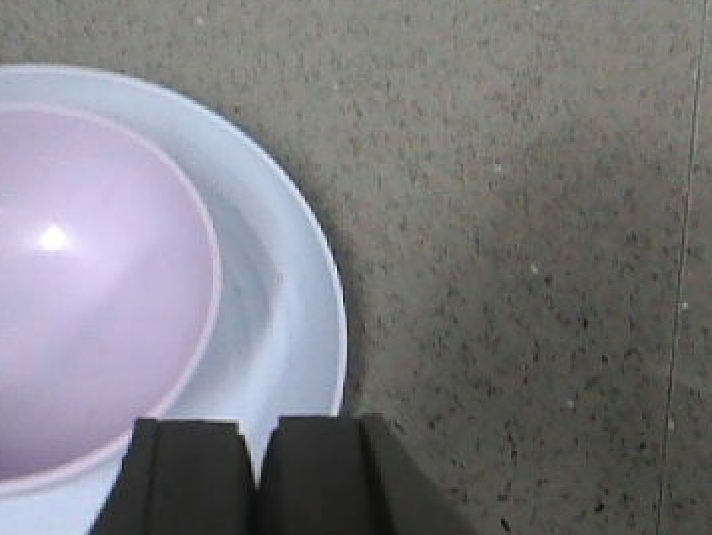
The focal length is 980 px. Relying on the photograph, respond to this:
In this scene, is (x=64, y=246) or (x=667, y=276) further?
(x=667, y=276)

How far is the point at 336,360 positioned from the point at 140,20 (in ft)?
0.648

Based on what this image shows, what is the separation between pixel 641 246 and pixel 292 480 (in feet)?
1.075

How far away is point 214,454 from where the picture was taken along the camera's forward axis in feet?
0.335

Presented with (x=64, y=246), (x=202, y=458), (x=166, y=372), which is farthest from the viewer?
(x=64, y=246)

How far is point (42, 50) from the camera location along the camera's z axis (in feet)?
1.365

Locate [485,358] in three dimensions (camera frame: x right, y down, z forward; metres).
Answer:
(0.047, 0.033, 0.369)

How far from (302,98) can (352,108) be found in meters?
0.022

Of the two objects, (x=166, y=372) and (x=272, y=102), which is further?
(x=272, y=102)

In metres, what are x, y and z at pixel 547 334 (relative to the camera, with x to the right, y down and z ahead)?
(0.071, 0.025, 0.378)

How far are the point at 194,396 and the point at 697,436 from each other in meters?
0.177

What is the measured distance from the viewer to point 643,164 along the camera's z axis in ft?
1.401

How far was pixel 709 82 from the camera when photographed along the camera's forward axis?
17.97 inches

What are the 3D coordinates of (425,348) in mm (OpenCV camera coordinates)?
(25, 29, 368)

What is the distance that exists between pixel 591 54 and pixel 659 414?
17.2 cm

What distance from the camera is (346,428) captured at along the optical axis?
11.2cm

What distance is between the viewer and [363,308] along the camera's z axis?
372 mm

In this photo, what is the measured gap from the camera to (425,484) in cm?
9.9

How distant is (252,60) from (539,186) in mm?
134

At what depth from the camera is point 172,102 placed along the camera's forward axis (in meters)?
0.373

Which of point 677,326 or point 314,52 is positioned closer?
point 677,326

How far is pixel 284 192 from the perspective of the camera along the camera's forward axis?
359mm

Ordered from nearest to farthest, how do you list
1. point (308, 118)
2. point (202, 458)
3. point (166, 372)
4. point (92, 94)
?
point (202, 458) < point (166, 372) < point (92, 94) < point (308, 118)
